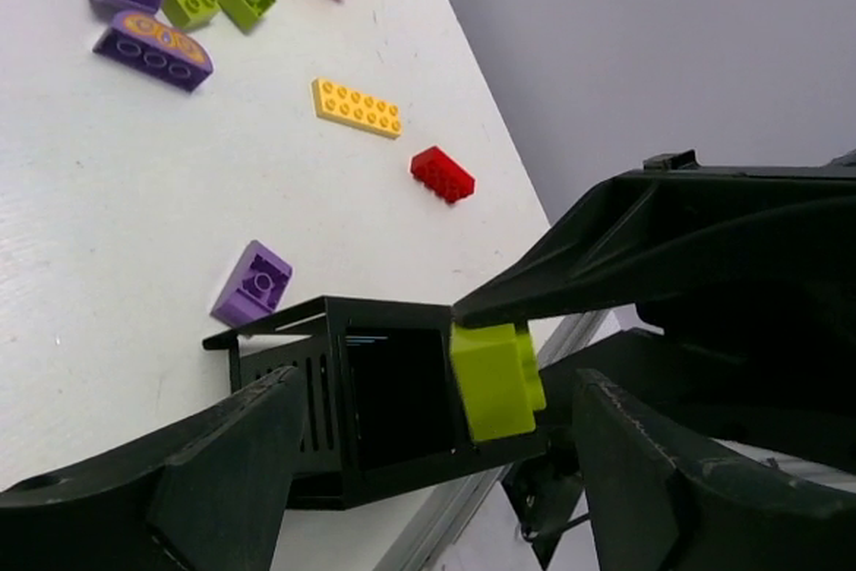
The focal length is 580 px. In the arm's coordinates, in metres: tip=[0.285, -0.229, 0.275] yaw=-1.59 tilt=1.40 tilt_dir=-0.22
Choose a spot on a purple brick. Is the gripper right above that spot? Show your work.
Purple brick: pixel (252, 295)
Going straight down, the gripper lands at: (76, 473)
Gap right in the image ~ 0.073 m
Gap up in the image ~ 0.126 m
Image right, in the arm's axes = (cos(yaw), sin(yaw)) = (cos(-1.59), sin(-1.59)) = (-0.019, -1.000)
Image up, in the arm's axes = (-sin(yaw), cos(yaw)) = (1.000, -0.019)
Move = gap right * image right + gap up * image up = 0.073 * (-0.019, -1.000) + 0.126 * (1.000, -0.019) = (0.125, -0.075) m
Goal = tip + move = (0.285, -0.229) + (0.125, -0.075) = (0.410, -0.304) m
Length of the move = sqrt(0.125**2 + (-0.075)**2) = 0.146 m
Lined up (within 0.02 m)? 0.146 >= 0.02, so no
